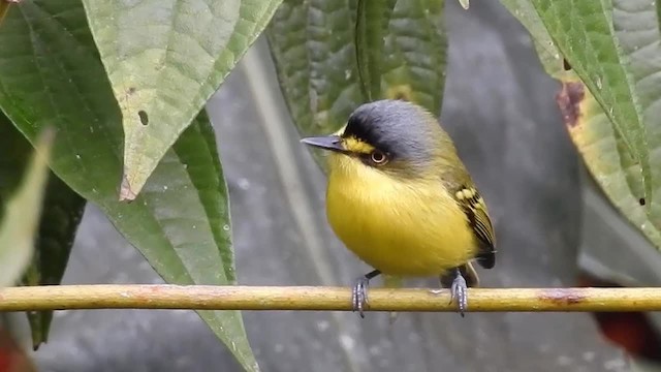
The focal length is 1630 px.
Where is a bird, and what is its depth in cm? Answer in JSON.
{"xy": [404, 200], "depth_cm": 37.4}
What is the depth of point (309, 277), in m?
0.478
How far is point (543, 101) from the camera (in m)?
0.524
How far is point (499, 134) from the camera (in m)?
0.520
